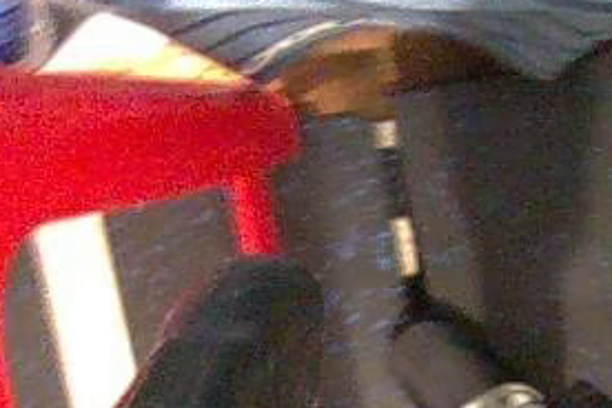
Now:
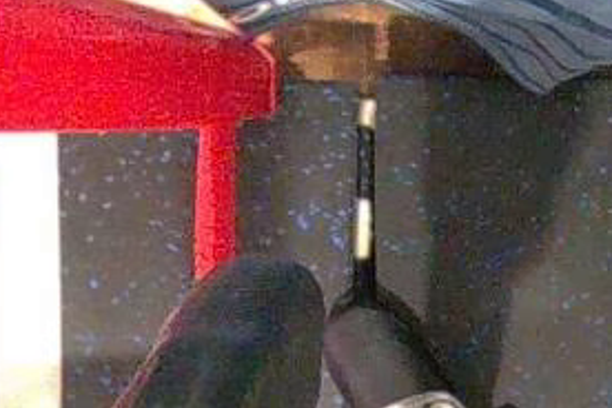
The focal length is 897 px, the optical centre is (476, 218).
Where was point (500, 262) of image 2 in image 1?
[545, 251]
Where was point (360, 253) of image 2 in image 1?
[408, 271]
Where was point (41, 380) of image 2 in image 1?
out of view
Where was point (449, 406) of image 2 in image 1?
[524, 396]
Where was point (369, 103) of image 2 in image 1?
[388, 124]
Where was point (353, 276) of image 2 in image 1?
[406, 293]
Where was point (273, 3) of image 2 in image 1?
[278, 48]
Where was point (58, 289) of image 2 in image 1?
[132, 363]
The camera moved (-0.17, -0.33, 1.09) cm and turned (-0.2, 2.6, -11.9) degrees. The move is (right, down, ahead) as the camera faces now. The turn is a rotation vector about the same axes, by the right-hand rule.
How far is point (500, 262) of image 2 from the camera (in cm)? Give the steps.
Match in image 1: (545, 251)
Lens distortion: small
With the camera's turn undone = (545, 251) rotated by (0.2, -2.6, 11.9) degrees = (497, 257)
Disparity in y = 257 - 262 = -5 px, too small to triangulate
Estimated depth ≈ 67.9 cm
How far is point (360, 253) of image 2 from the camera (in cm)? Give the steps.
Match in image 1: (408, 271)
Lens distortion: small
With the camera's turn undone = (408, 271) rotated by (0.2, -2.6, 11.9) degrees = (358, 249)
Disparity in y = 249 - 253 = -4 px, too small to triangulate
Estimated depth ≈ 66.8 cm
